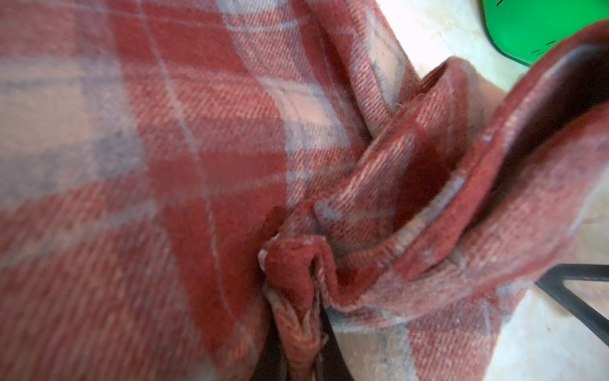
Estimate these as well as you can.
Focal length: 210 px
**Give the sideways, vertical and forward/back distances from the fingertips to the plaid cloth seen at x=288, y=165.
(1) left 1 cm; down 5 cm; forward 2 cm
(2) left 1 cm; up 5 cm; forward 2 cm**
2

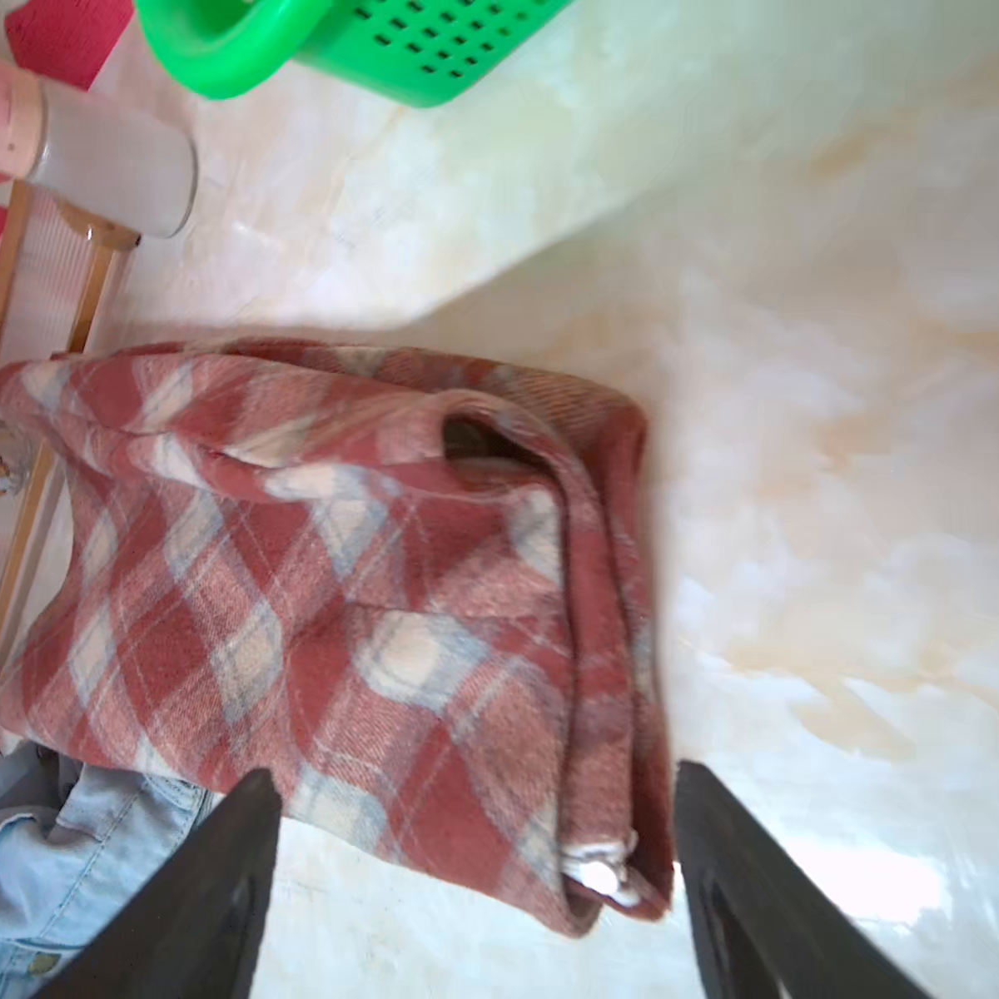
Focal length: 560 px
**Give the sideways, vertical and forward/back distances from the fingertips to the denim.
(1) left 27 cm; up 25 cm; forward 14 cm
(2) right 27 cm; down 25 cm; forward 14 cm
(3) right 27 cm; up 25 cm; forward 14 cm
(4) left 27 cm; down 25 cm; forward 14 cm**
4

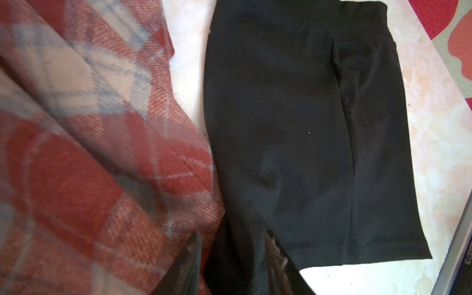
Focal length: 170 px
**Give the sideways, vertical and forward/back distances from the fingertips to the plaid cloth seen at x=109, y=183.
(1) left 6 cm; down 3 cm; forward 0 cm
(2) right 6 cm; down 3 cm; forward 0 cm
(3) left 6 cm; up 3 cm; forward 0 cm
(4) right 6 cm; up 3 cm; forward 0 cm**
3

